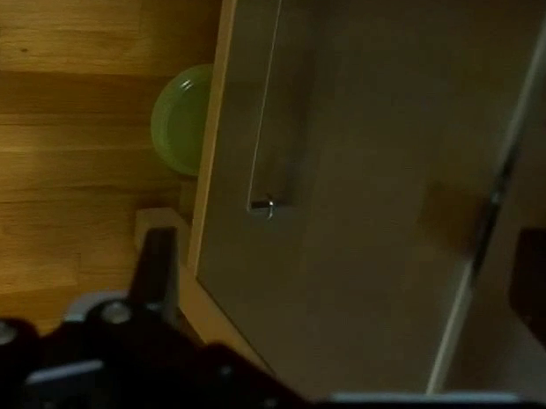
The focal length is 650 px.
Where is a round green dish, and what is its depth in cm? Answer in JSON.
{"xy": [184, 97], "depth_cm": 95.3}
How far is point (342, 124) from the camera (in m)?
0.547
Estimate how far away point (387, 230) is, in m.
0.496
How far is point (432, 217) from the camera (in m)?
0.452
